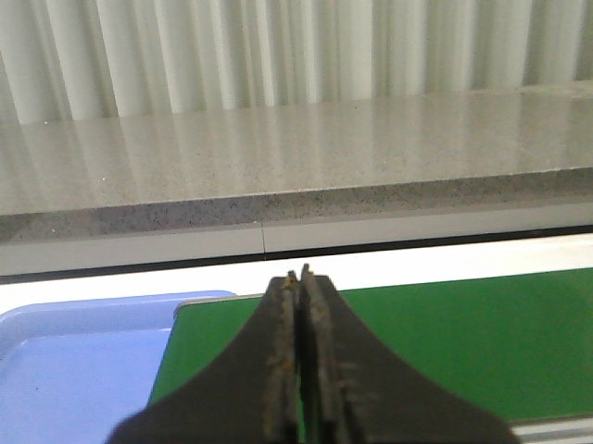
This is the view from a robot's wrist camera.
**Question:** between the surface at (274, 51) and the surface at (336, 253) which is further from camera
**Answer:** surface at (274, 51)

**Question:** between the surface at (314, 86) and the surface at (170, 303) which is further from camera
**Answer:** surface at (314, 86)

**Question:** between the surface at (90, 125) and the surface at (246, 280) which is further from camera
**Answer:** surface at (90, 125)

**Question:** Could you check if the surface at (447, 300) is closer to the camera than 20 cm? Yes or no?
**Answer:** No

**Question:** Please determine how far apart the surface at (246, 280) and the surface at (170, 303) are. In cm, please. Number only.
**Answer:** 10.9

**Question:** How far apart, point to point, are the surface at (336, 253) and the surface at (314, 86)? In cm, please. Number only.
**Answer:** 57.0

